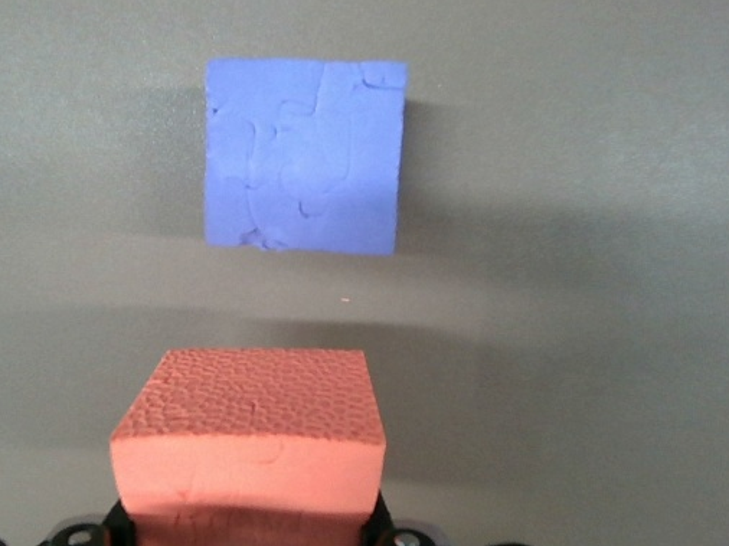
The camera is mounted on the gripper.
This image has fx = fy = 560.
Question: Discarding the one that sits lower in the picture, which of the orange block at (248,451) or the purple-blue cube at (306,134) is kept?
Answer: the purple-blue cube

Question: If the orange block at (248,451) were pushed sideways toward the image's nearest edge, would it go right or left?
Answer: left

